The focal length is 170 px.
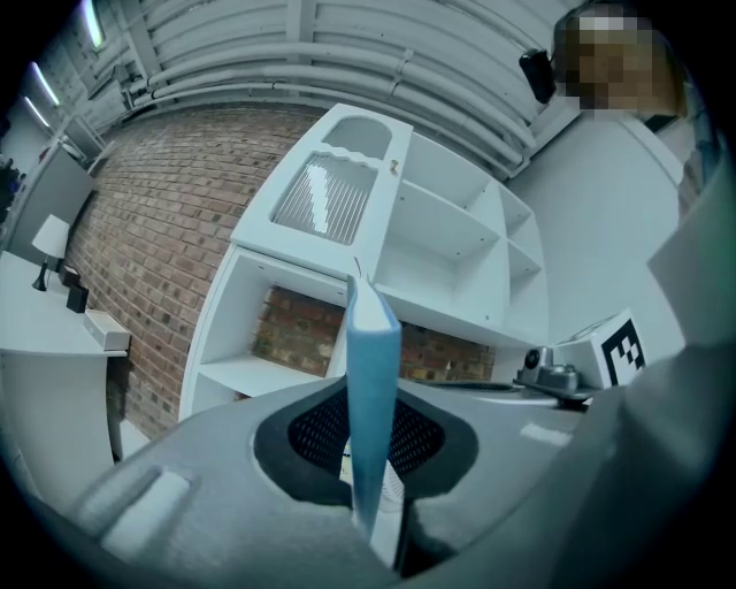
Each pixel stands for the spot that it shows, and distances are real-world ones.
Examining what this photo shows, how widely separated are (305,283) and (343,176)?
0.907ft

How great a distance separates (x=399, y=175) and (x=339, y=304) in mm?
394

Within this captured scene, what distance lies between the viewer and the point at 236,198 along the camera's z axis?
2.044 ft

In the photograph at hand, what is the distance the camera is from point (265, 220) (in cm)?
30.7

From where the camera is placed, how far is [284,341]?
562mm

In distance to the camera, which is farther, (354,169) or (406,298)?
(354,169)

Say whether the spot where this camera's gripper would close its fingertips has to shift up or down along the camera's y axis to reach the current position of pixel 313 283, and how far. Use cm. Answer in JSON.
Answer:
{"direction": "up", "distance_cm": 7.1}

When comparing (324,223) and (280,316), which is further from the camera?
(280,316)

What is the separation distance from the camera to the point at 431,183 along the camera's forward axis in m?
0.693

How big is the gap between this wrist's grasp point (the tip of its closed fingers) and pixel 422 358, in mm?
629

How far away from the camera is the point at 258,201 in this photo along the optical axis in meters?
0.312

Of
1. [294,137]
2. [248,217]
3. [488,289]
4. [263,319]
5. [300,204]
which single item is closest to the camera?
[248,217]

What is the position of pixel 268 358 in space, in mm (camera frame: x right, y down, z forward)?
(-333, 231, 537)

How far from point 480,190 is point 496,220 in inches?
8.80

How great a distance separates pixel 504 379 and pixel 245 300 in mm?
970

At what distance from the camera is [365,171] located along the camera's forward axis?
1.300ft

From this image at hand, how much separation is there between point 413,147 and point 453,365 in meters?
0.922

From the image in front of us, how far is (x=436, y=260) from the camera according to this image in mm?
688

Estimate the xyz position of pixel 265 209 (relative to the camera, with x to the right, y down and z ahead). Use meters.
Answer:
(-0.205, -0.169, 0.311)

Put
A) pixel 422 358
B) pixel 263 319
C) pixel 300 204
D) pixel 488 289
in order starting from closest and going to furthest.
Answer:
pixel 300 204
pixel 488 289
pixel 263 319
pixel 422 358

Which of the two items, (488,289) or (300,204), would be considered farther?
(488,289)

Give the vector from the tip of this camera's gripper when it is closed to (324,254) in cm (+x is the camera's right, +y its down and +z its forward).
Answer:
(-8.2, -12.3, 20.6)

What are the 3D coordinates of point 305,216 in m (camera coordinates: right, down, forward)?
(-0.123, -0.156, 0.334)

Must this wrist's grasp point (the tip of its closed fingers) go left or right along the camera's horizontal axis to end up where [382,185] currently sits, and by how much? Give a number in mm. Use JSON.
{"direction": "right", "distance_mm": 35}

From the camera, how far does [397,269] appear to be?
2.109 ft

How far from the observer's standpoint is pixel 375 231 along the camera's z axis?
349 mm

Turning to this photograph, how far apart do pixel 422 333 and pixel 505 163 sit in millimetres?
1437
